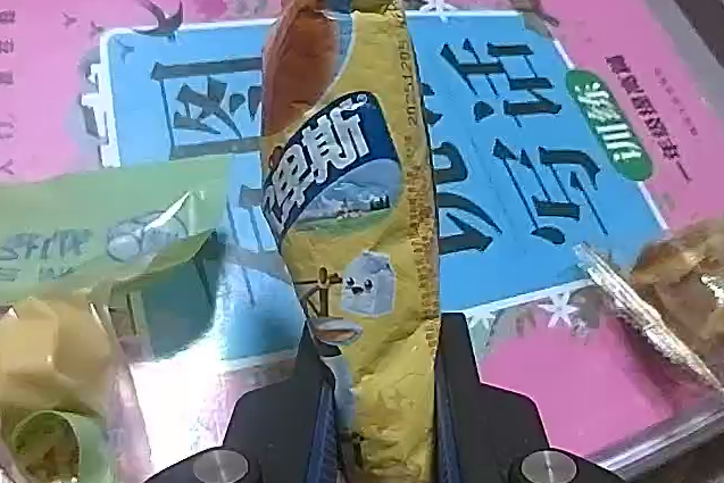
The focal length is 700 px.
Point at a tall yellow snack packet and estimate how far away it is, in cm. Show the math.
Location: (347, 165)
Edges: (281, 249), (436, 237)
Span in the image = sqrt((436 - 281)^2 + (249 - 237)^2) = 155 px
True span ≈ 2.3 cm
Distance = focal length * true span / span in the image = 700 * 2.3 / 155 = 10.4 cm
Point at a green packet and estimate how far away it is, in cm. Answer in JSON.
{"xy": [107, 226], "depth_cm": 14.7}
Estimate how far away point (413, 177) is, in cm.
10.6
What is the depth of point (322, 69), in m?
0.106
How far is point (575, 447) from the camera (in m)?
0.169
